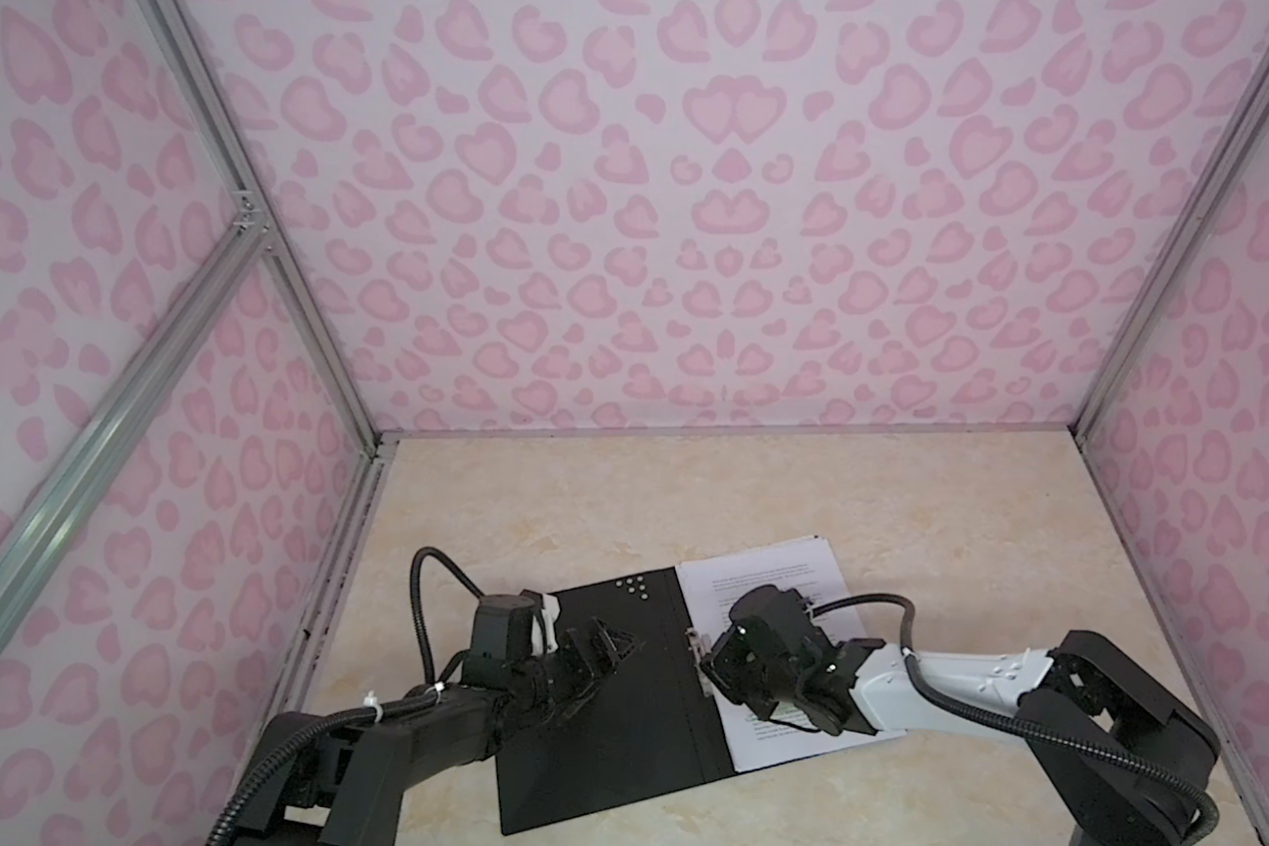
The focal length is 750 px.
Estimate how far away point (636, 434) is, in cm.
124.6
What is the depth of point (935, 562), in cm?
108.7
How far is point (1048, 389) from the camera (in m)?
1.220
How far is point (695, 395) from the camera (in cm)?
122.1
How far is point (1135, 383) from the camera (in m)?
1.145
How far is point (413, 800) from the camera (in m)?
0.862
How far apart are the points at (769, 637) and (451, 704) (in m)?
0.297
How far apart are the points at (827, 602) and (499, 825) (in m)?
0.450
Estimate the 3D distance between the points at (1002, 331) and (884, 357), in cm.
17.4
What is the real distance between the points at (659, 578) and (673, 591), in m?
0.027
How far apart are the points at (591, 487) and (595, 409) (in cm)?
14.9
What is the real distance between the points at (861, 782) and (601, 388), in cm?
69.6
